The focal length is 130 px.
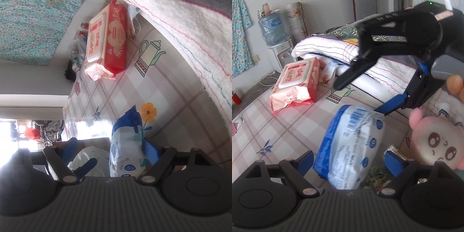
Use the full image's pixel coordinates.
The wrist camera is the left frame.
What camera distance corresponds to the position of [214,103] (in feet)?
0.46

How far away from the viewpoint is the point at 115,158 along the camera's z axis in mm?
122

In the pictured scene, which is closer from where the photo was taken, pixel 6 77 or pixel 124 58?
pixel 124 58

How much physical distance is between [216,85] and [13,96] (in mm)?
1966

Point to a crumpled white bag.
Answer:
(88, 157)

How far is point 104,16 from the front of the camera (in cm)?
25.0

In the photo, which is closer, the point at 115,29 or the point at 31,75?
the point at 115,29

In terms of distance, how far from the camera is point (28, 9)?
37.45 inches

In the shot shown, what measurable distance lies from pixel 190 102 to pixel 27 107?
6.827 feet

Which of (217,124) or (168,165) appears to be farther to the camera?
(217,124)

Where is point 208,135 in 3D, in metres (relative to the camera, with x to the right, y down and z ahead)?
(0.127, 0.029, 0.149)

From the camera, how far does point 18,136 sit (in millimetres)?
2354

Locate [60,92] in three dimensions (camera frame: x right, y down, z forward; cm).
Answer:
(-79.4, -32.9, 175.9)

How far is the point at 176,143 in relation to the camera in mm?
192

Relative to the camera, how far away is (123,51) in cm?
27.2

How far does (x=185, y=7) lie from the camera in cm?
8.7

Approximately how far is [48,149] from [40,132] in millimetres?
2543

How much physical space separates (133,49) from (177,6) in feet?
0.56
